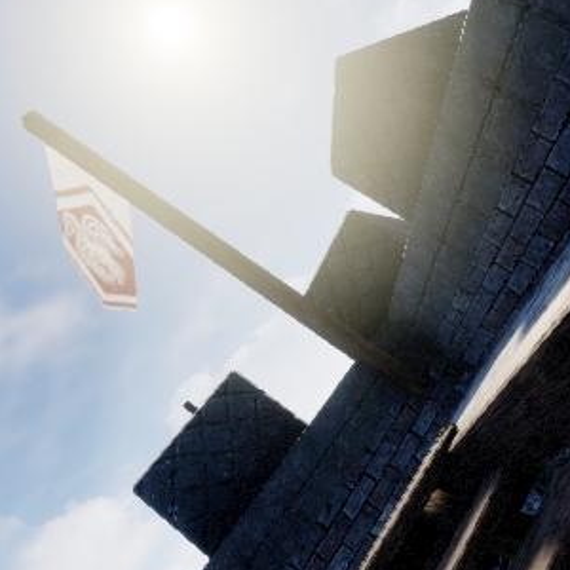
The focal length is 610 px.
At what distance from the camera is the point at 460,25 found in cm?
427

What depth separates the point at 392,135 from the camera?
4.35m

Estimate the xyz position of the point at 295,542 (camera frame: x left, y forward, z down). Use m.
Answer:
(-0.12, 5.26, 2.07)

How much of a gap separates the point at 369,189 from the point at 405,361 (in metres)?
1.82

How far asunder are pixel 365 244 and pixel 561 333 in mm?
5256

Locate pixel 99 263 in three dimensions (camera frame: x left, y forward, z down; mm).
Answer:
(2449, 8625, -343)

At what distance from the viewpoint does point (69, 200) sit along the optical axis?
317 inches

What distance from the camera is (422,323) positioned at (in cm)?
567

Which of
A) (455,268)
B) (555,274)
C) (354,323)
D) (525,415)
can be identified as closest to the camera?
(525,415)

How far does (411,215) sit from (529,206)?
1.47 m

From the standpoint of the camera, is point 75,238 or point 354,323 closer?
point 354,323

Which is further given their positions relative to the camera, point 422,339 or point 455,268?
point 422,339

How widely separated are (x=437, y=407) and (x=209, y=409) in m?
2.16

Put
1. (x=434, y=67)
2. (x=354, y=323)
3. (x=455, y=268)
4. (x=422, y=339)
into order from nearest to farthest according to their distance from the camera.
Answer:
(x=434, y=67), (x=455, y=268), (x=422, y=339), (x=354, y=323)

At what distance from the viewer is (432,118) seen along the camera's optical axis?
3.93 m

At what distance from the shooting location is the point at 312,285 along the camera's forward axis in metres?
6.77

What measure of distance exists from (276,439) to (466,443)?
4.09 metres

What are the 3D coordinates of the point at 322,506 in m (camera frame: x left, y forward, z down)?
(-0.35, 5.36, 1.84)

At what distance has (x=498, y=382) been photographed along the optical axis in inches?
65.8

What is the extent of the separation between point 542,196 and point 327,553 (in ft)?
11.2

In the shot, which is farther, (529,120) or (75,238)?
(75,238)

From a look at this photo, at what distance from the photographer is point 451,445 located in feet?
6.96

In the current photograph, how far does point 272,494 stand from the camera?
5.43 m
